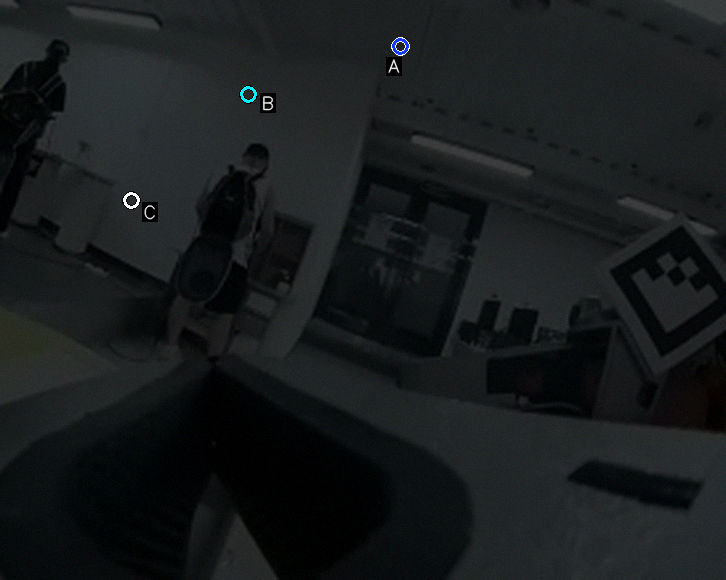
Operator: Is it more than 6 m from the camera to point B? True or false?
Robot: False
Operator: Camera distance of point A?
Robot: Around 2.98 m
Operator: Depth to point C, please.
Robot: Around 3.16 m
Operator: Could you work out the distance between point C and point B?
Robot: Around 1.49 m
